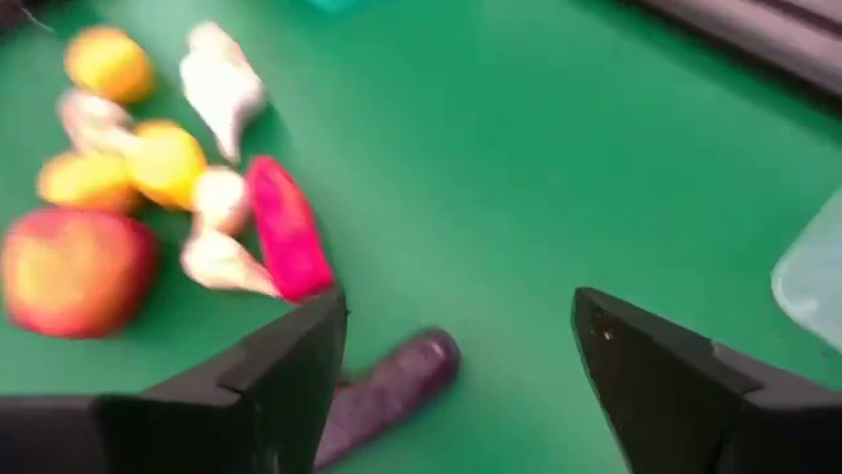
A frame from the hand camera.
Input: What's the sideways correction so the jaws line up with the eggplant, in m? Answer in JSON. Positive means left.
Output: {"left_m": 0.026}
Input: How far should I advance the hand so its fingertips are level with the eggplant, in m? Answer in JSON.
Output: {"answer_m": 0.094}
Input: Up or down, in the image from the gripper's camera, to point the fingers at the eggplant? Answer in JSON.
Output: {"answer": "down"}
